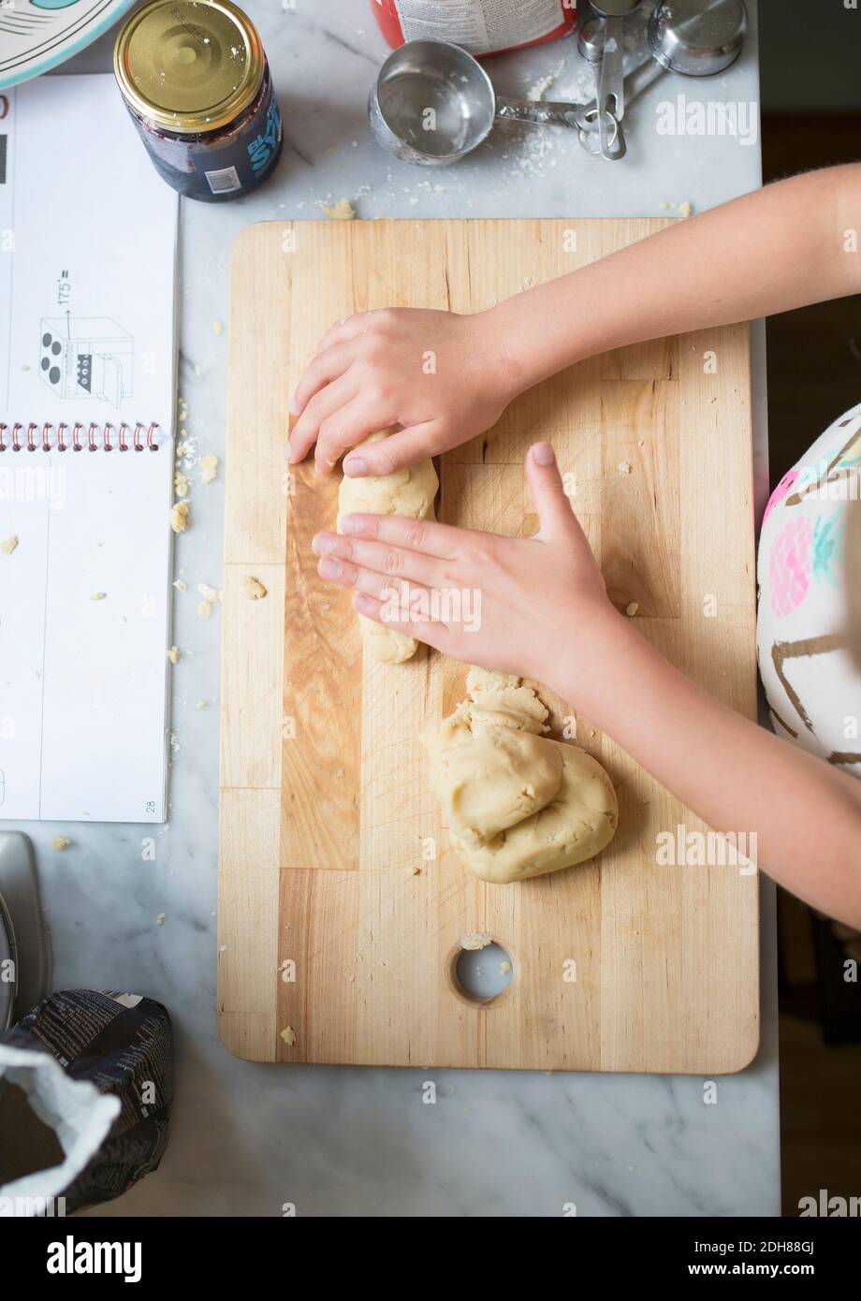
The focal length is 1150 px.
How wide is the wooden cutting board located at (356,721), so I know how far to open the claw? Report lengths in centimetres.
Approx. 26.2 cm.
larger object among the metal measuring cup located at (446,104) and the wooden cutting board located at (356,721)?
The wooden cutting board.
Check whether the width of the metal measuring cup located at (446,104) is under 10 cm. (yes/no)
Yes.
